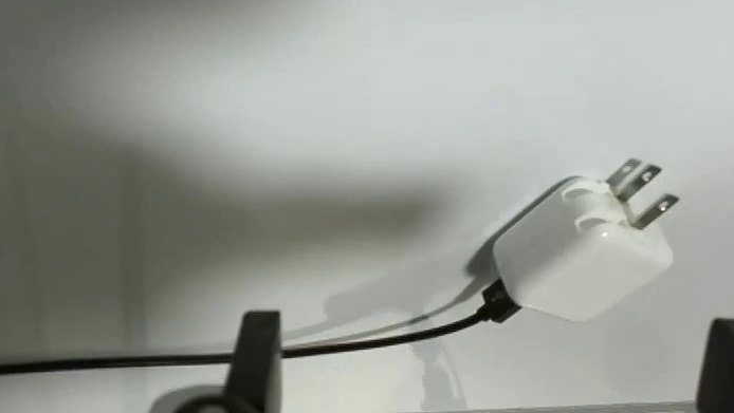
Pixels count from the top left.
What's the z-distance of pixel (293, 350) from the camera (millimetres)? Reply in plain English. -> In this image, the depth of pixel (293, 350) is roughly 317 millimetres.
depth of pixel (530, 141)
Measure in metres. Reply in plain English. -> In this image, the depth of pixel (530, 141) is roughly 0.249 metres.
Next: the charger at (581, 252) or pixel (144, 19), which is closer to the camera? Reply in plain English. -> Comparing how far the charger at (581, 252) and pixel (144, 19) are from the camera, the nearer is pixel (144, 19).
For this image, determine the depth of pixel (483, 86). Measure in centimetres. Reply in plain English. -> The estimated depth of pixel (483, 86) from the camera is 22.7 centimetres.
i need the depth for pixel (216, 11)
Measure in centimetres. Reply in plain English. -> From the viewpoint of this photo, pixel (216, 11) is 19.2 centimetres away.
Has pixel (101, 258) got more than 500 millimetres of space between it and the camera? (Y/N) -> N
